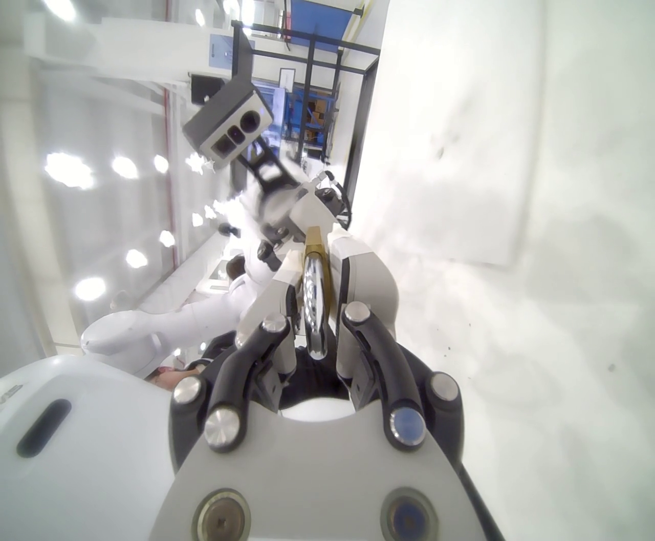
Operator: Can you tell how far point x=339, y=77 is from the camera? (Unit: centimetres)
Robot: It's roughly 377.0 centimetres from the lens.
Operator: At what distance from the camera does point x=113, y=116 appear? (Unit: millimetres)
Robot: 3725 millimetres from the camera.
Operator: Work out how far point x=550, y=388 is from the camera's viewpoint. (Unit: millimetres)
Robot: Roughly 135 millimetres from the viewpoint.
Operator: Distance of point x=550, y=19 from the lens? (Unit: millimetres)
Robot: 144 millimetres or so.
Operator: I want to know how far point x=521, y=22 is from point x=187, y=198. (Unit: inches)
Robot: About 236.4 inches apart.
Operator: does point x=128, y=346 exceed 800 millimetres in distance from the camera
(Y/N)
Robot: N.
